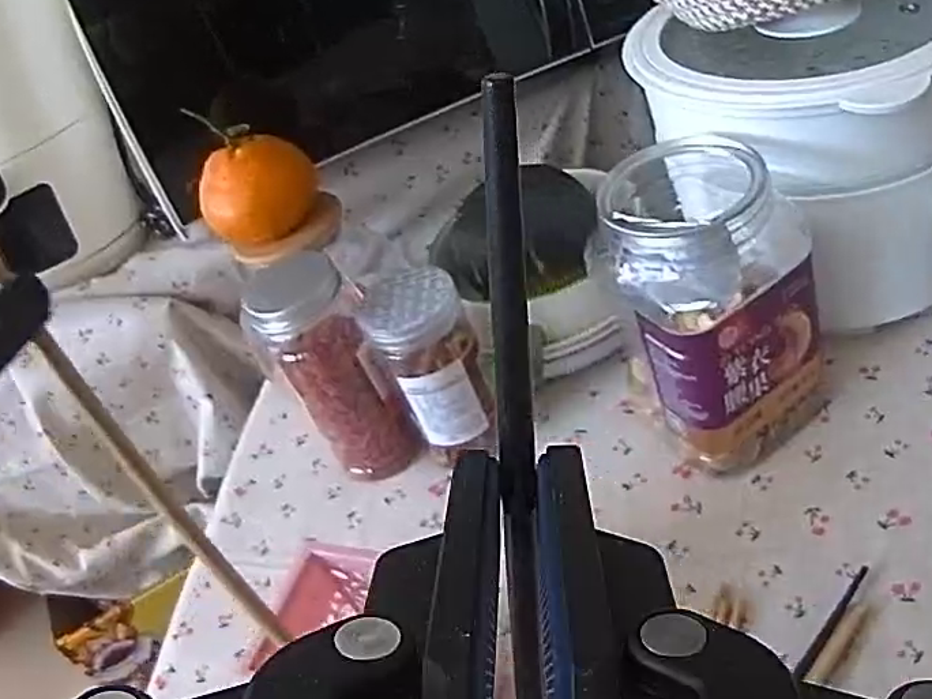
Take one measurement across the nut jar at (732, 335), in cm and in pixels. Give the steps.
Physical size ~ 17.7 cm
Opposite edges: (660, 144), (774, 443)
Size in pixels = sqrt((774 - 660)**2 + (443 - 144)**2) = 320 px
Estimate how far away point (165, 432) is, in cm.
71.6
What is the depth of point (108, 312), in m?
0.665
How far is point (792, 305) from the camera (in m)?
0.415
